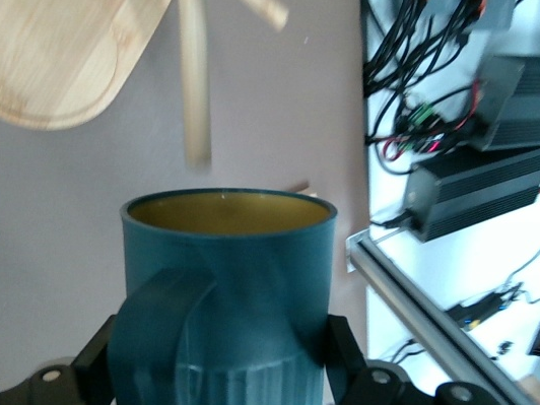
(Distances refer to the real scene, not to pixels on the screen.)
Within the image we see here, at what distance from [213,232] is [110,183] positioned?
10.45 inches

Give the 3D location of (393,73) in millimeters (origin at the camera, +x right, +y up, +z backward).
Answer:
(146, 153, -470)

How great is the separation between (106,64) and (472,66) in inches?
18.33

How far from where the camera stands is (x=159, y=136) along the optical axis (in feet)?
1.291

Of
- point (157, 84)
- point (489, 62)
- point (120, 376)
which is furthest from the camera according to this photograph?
point (489, 62)

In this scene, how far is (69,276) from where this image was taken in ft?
1.433

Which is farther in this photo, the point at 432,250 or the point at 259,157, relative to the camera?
the point at 432,250

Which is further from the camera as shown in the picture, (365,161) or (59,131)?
(365,161)

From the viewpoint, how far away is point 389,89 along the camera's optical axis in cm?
49.4

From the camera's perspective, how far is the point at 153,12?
0.321 m

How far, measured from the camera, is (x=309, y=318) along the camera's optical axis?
0.125 m

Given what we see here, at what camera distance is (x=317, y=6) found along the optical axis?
0.391m

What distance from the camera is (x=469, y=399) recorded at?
101 millimetres

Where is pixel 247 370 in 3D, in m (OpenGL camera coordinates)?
(-0.007, -0.048, -0.113)

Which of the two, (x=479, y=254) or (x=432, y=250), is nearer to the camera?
(x=432, y=250)

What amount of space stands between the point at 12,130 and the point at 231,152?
0.700 feet

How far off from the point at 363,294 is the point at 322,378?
610 millimetres

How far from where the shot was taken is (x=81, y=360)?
4.62 inches

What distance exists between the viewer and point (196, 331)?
0.358 feet

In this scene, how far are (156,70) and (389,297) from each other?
1.357 ft

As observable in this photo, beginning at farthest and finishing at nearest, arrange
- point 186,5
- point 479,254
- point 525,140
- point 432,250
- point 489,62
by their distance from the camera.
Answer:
point 479,254 > point 432,250 > point 525,140 > point 489,62 > point 186,5

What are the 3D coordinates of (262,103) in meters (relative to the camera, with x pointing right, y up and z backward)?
(-0.009, 0.107, -0.423)

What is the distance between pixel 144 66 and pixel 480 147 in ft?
1.506
